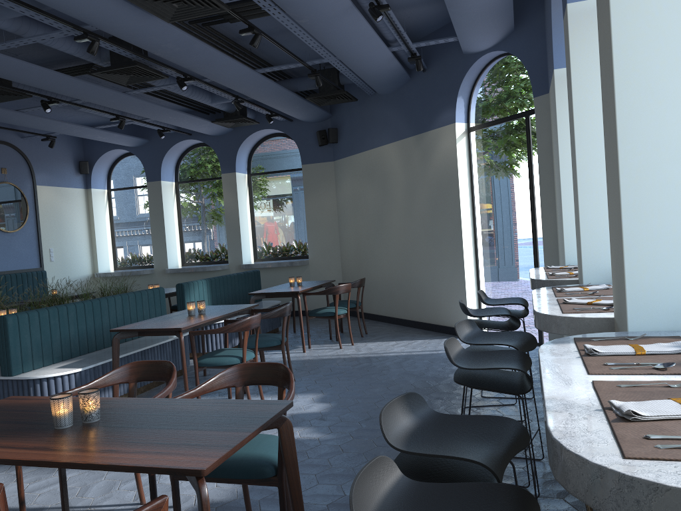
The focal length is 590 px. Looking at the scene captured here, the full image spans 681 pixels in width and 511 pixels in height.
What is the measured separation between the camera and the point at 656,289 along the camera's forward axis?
201 centimetres

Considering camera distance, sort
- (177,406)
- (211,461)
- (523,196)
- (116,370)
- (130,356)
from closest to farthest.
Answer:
(211,461) → (177,406) → (116,370) → (130,356) → (523,196)

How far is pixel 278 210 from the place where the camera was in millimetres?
11125

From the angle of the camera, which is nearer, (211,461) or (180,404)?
(211,461)

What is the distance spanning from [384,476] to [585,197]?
8.67 ft

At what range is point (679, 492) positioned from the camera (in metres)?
0.87

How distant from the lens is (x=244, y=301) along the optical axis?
875cm

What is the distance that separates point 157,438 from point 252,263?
29.1 feet

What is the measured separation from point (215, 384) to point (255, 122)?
7811 millimetres

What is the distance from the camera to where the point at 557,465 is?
1090 mm

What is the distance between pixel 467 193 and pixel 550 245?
1.55 meters

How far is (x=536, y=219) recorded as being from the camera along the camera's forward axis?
6.53 m

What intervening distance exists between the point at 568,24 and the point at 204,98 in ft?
21.3

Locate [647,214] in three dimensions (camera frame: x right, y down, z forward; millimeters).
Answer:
(1043, -139, 2005)

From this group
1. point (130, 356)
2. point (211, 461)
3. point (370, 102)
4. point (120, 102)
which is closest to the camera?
point (211, 461)

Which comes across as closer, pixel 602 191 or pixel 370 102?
pixel 602 191

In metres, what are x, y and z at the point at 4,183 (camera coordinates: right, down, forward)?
(-5.64, -1.21, 9.89)

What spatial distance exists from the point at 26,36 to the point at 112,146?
5909 millimetres

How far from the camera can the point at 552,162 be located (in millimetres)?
6007

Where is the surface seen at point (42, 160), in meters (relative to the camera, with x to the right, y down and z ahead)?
(-5.42, -1.73, 10.75)

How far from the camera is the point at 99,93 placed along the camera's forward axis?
24.6 ft

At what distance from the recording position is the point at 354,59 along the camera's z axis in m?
6.73

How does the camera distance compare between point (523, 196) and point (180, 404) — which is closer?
point (180, 404)
